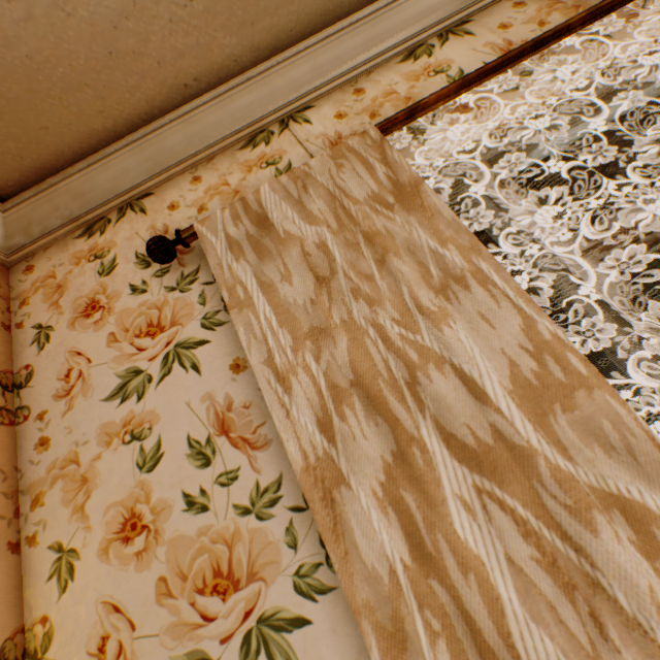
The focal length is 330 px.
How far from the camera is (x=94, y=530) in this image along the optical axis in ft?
3.10

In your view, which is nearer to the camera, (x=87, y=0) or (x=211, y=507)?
(x=211, y=507)

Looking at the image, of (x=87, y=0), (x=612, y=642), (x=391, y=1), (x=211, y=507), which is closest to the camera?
(x=612, y=642)

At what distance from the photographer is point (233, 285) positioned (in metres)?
1.04

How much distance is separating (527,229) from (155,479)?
4.63 feet

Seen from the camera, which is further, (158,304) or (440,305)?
(158,304)

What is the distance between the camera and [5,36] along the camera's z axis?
1087mm

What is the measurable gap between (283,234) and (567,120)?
119 cm

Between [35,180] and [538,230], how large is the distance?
2.03 metres

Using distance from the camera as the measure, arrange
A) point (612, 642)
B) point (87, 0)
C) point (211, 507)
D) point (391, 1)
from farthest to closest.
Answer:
point (391, 1) → point (87, 0) → point (211, 507) → point (612, 642)

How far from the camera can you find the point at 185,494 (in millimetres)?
932

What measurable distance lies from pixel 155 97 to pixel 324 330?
4.30 ft

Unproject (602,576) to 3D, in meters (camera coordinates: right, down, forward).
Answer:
(0.52, 0.47, 0.63)

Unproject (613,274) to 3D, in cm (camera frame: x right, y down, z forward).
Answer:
(85, -17, 99)

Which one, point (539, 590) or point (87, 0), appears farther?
point (87, 0)

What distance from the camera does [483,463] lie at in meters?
0.74

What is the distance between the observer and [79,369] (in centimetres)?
117

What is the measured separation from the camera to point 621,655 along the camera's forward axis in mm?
591

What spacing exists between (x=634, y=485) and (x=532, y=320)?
1.26 feet

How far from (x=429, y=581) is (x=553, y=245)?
1.01m

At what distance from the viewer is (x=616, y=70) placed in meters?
1.26

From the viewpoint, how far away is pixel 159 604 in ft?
2.75

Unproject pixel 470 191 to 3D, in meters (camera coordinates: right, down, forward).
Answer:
(0.53, -0.52, 1.24)
